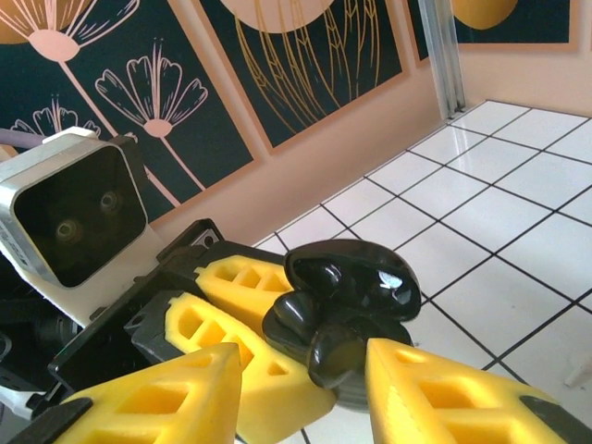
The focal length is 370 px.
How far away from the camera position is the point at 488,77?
69.5cm

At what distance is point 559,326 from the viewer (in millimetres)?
352

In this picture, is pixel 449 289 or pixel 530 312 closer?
pixel 530 312

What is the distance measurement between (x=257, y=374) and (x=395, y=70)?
2.439 ft

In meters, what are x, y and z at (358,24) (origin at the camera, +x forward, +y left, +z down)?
(0.660, -0.114, -0.366)

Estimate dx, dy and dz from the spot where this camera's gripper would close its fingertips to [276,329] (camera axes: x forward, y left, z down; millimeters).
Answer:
(23, 8, -1)

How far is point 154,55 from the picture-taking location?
55.7 cm

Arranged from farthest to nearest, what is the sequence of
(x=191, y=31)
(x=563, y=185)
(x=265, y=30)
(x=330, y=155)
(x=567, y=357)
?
(x=330, y=155), (x=265, y=30), (x=191, y=31), (x=563, y=185), (x=567, y=357)

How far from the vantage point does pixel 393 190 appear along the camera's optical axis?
2.062 feet

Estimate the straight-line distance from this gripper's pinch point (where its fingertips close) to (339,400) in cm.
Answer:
2.9

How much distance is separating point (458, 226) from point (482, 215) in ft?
0.119

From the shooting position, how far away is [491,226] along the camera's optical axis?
0.480 metres

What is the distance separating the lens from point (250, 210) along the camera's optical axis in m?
0.723

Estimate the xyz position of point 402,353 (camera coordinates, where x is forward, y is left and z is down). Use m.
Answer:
(0.081, -0.024, 0.028)

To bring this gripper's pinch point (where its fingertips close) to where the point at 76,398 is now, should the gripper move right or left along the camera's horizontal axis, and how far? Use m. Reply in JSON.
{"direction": "left", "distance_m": 0.041}

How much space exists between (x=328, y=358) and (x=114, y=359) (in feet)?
0.333

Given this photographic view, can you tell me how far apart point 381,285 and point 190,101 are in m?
0.578

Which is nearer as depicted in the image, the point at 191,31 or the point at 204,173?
the point at 191,31

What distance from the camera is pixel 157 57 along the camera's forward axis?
22.04 inches

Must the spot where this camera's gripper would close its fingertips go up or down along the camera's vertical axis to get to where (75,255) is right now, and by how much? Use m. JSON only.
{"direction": "up", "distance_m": 0.023}

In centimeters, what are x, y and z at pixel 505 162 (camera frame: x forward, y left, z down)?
(56.3, -32.6, -9.9)

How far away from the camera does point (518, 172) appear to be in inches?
21.10

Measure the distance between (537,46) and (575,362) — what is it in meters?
0.500

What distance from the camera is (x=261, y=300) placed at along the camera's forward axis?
5.24 inches

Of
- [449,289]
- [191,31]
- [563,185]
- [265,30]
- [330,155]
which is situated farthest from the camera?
[330,155]

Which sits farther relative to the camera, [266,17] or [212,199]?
[212,199]

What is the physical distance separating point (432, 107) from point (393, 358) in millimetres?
819
